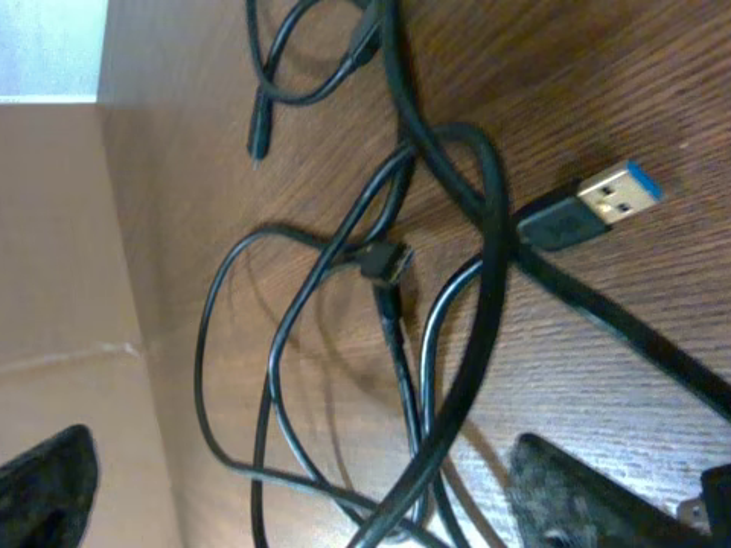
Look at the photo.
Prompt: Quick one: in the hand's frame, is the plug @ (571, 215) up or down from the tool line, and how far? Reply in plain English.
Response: Move the gripper 1.3 in up.

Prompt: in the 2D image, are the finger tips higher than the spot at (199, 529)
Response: Yes.

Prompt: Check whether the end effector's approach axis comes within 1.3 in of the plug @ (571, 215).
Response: No.

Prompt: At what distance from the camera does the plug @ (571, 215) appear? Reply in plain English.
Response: It's roughly 4.8 in from the lens.

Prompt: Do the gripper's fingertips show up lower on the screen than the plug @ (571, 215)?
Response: Yes.

